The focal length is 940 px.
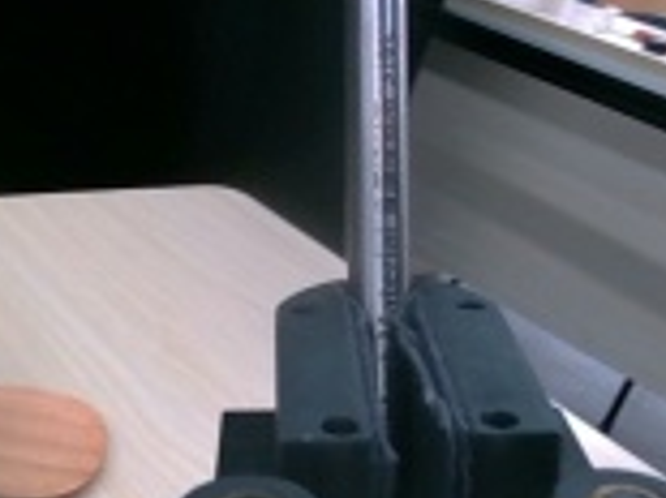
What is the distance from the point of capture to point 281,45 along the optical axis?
154.1 centimetres

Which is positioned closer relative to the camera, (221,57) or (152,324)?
(152,324)

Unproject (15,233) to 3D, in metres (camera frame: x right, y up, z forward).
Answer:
(-0.196, 0.009, 0.568)

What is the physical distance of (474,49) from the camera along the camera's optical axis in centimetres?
130.1

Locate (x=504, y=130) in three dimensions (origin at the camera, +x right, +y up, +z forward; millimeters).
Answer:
(305, 210, 1704)

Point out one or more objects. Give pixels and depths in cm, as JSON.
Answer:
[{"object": "shank", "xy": [375, 66], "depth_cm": 11.5}]

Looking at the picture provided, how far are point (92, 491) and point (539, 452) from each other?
0.32 m

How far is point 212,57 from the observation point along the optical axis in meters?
1.65

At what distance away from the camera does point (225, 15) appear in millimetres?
1616

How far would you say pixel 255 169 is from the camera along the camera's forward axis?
5.284ft

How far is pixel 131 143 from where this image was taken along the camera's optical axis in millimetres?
1707

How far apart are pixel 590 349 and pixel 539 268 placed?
0.17 m

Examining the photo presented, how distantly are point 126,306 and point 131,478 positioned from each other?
0.15 meters

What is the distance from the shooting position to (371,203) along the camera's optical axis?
0.363 ft

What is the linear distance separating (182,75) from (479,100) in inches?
21.28

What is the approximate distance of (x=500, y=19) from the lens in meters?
1.41

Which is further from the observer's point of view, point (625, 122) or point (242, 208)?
point (625, 122)

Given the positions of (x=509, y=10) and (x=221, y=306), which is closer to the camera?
(x=221, y=306)
